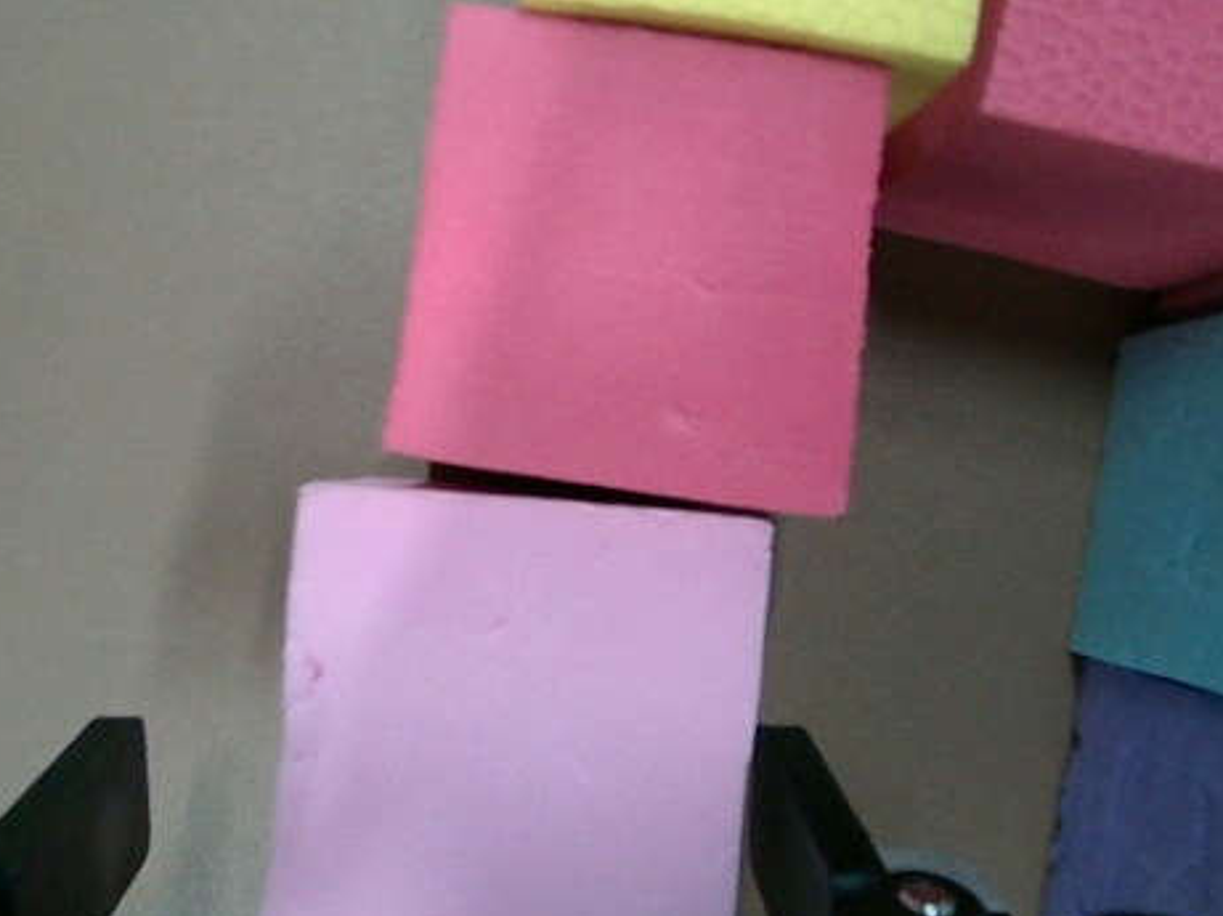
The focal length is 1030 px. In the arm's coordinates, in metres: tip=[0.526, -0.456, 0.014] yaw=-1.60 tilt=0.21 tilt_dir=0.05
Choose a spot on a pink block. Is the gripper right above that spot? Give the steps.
Pink block: at (643, 274)
Where the gripper would land: (453, 779)
Gap right in the image: about 0.029 m
Gap up in the image: about 0.072 m
Image right, in the arm's axes = (cos(yaw), sin(yaw)) = (cos(-1.60), sin(-1.60)) = (-0.029, -1.000)
Image up, in the arm's axes = (-sin(yaw), cos(yaw)) = (1.000, -0.029)
Move = gap right * image right + gap up * image up = 0.029 * (-0.029, -1.000) + 0.072 * (1.000, -0.029) = (0.071, -0.031) m
Goal = tip + move = (0.526, -0.456) + (0.071, -0.031) = (0.597, -0.487) m
Distance to move = sqrt(0.071^2 + (-0.031)^2) = 0.077 m
Lined up (within 0.02 m)? 0.077 >= 0.02, so no
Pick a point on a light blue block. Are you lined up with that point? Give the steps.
Light blue block: at (1219, 585)
Where the gripper would land: (453, 779)
Gap right in the image: about 0.115 m
Gap up in the image: about 0.029 m
Image right, in the arm's axes = (cos(yaw), sin(yaw)) = (cos(-1.60), sin(-1.60)) = (-0.029, -1.000)
Image up, in the arm's axes = (-sin(yaw), cos(yaw)) = (1.000, -0.029)
Move = gap right * image right + gap up * image up = 0.115 * (-0.029, -1.000) + 0.029 * (1.000, -0.029) = (0.026, -0.116) m
Goal = tip + move = (0.526, -0.456) + (0.026, -0.116) = (0.552, -0.572) m
Distance to move = sqrt(0.026^2 + (-0.116)^2) = 0.119 m
Lined up (within 0.02 m)? 0.119 >= 0.02, so no
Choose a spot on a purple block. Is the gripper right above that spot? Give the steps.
Purple block: at (1208, 803)
Where the gripper would land: (453, 779)
Gap right in the image: about 0.109 m
Gap up in the image: about -0.001 m
Image right, in the arm's axes = (cos(yaw), sin(yaw)) = (cos(-1.60), sin(-1.60)) = (-0.029, -1.000)
Image up, in the arm's axes = (-sin(yaw), cos(yaw)) = (1.000, -0.029)
Move = gap right * image right + gap up * image up = 0.109 * (-0.029, -1.000) + (-0.001) * (1.000, -0.029) = (-0.004, -0.109) m
Goal = tip + move = (0.526, -0.456) + (-0.004, -0.109) = (0.522, -0.565) m
Distance to move = sqrt((-0.004)^2 + (-0.109)^2) = 0.109 m
Lined up (within 0.02 m)? 0.109 >= 0.02, so no
